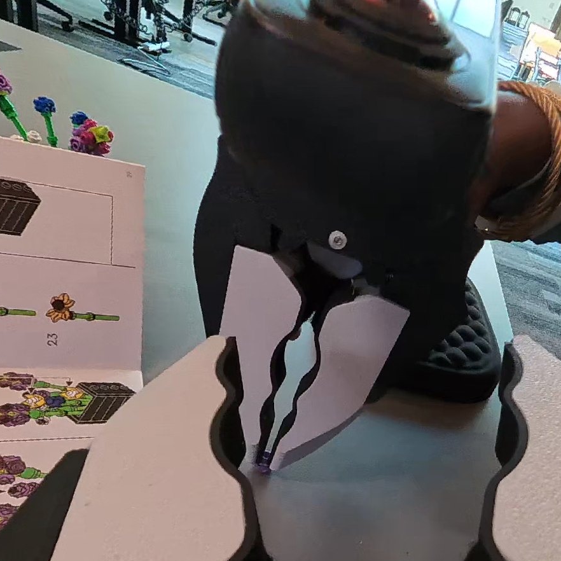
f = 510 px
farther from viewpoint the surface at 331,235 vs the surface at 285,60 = surface at 331,235
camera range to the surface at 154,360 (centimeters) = 27
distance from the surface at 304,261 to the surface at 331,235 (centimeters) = 2
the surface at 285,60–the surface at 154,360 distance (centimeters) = 21
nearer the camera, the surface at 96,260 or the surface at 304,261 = surface at 304,261
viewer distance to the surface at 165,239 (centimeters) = 38
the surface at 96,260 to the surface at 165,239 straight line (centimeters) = 13
